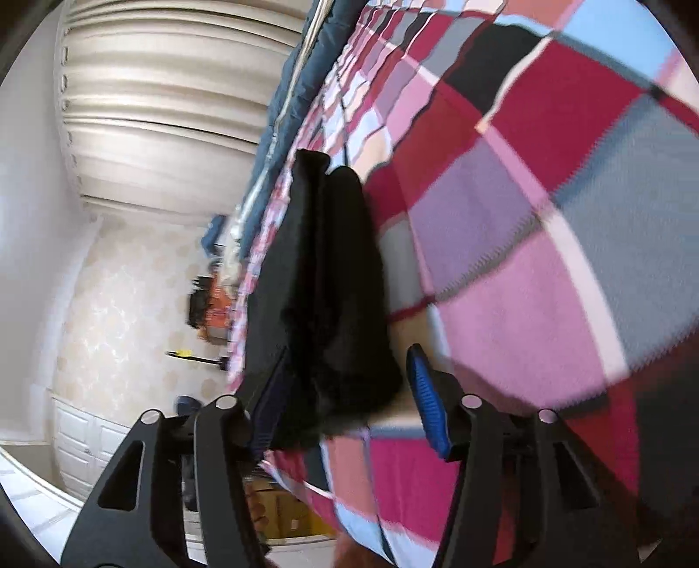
larger camera distance the spot at (479, 243) or the spot at (370, 386) - the spot at (370, 386)
how much farther the spot at (376, 473) is than the spot at (482, 174) - 24 mm
the spot at (419, 230) depth - 140 mm
